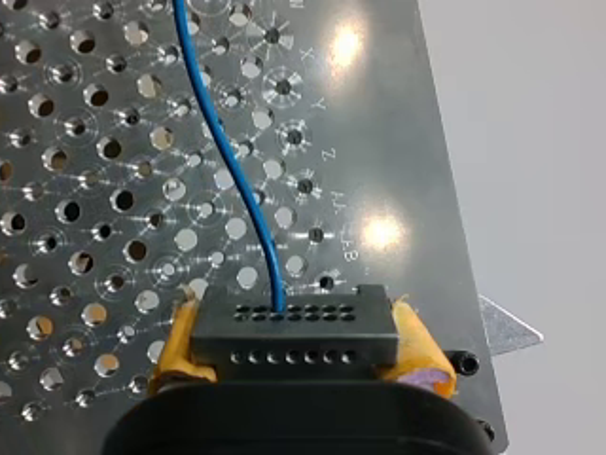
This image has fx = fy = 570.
Find the real distance, not the image one, between pixel (480, 27) and pixel (72, 275). (Unit: inches) No need to be exact. Return JSON.
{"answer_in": 8}
Which of the two, pixel (453, 112) or pixel (177, 65), is further from the camera? Return JSON.
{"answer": "pixel (453, 112)"}
Please tell me the depth of pixel (72, 275) as seen from the camera. (Unit: inches) No need to be exact. Return JSON.
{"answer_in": 8}
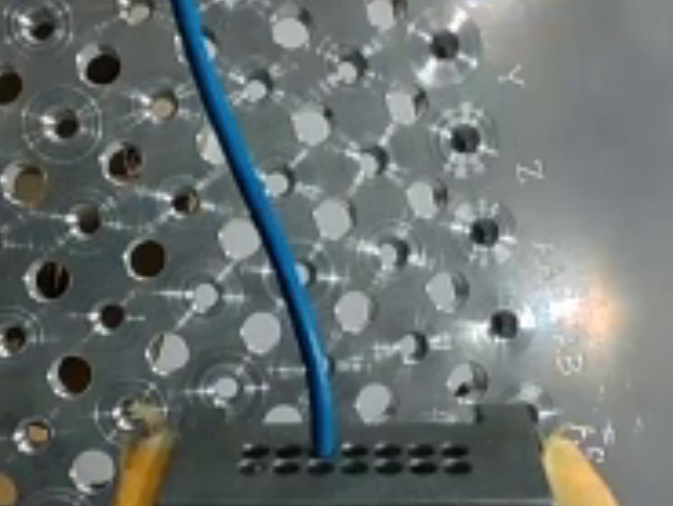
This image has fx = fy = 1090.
Find the real distance, not the image one, between pixel (154, 92) and pixel (67, 198). (Unit: inches) No need to be exact. Return JSON.
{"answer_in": 1}
Please tell me the depth of pixel (485, 180) as seen from the camera. (Unit: inches) No need to be exact. Return JSON.
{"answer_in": 9}
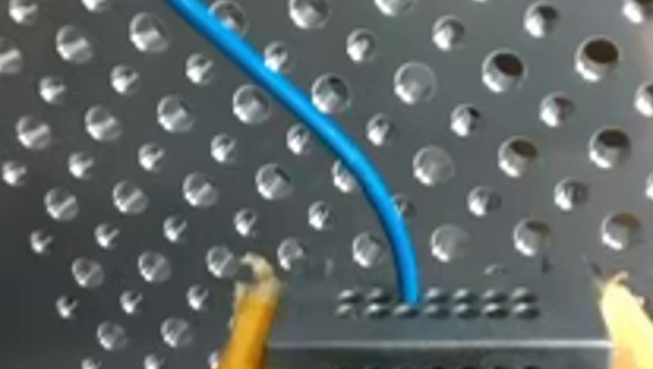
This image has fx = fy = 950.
Find the real distance, not the image one, between pixel (383, 253) and pixel (348, 335). (Unit: inches) No need to be exact. Return JSON.
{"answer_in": 5}
Please tell me the depth of pixel (342, 342) as seen from the camera. (Unit: inches) No need to be exact. Return JSON.
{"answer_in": 4}
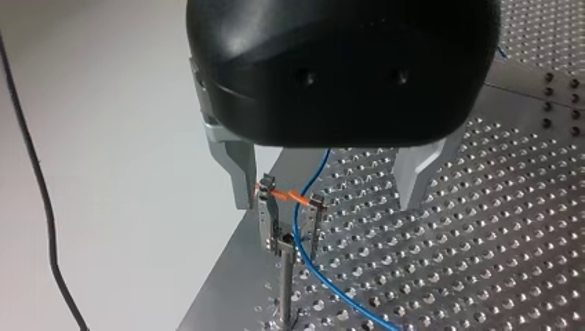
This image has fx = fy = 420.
Find the real distance, not the image one, between pixel (226, 224) and pixel (102, 271). (Unit: inches) No need to be exact. Return JSON.
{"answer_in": 4}
Please tell me the depth of pixel (226, 224) as seen from the camera. (Unit: inches) No need to be exact. Return JSON.
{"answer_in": 15}
